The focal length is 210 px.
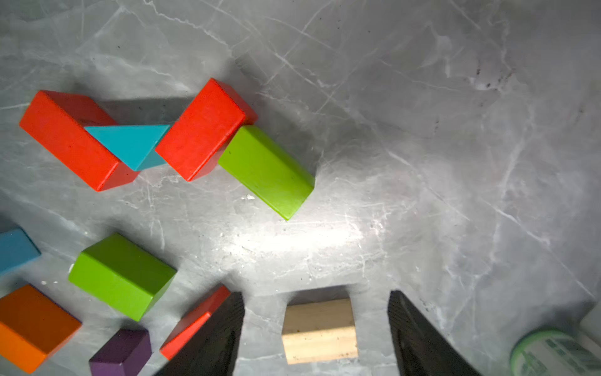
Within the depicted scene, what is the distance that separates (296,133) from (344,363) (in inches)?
8.45

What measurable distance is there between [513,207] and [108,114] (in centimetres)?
32.9

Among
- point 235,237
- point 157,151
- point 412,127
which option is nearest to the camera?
point 157,151

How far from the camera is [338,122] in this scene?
0.524 ft

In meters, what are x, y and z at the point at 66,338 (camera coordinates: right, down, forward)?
(-0.219, 0.130, 0.191)

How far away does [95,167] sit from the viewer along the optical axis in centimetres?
14.1

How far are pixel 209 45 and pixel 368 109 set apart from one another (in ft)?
0.40

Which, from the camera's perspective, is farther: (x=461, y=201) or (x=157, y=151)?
(x=461, y=201)

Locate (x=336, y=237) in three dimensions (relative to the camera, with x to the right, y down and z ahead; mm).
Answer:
(26, 42, 181)

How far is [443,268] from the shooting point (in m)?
0.18

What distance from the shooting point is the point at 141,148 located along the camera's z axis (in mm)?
137

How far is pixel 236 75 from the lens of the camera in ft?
0.51

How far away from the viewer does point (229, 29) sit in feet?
0.48

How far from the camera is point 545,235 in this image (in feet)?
0.58

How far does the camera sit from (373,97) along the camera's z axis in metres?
0.15

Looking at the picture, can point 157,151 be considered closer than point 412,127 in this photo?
Yes

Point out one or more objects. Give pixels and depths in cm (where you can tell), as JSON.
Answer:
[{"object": "green brick", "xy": [266, 169], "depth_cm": 13.8}, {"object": "purple cube", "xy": [120, 351], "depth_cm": 18.8}, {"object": "plain-wood brick", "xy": [318, 328], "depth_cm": 17.1}, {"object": "orange brick", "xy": [33, 325]}, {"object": "teal triangle", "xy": [130, 143], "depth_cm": 13.6}]

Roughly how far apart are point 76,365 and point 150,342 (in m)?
0.09
